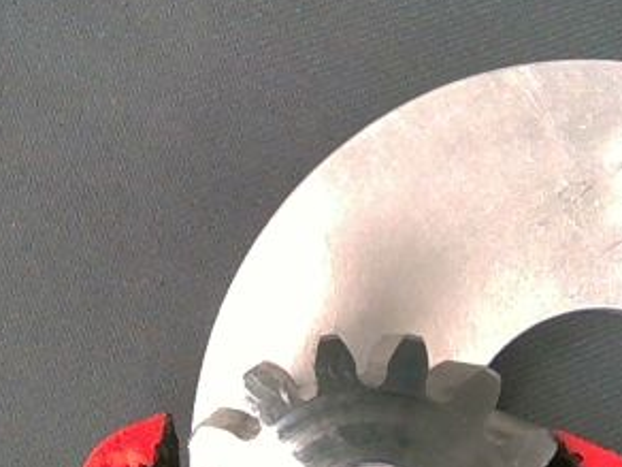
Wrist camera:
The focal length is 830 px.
distance camera to the spot at pixel column 576, row 107:
5.6 inches
the spot at pixel column 167, row 220 depth value:
5.6 inches
straight-line distance the spot at pixel column 133, row 416 to the spot at pixel column 373, row 231:
2.0 inches
the spot at pixel column 269, row 20 to the spot at pixel column 116, row 94 dist:
1.2 inches
sensor-to-spot at pixel column 116, row 94 distance:
5.7 inches
the spot at pixel column 269, row 20 distance to camera:
5.9 inches
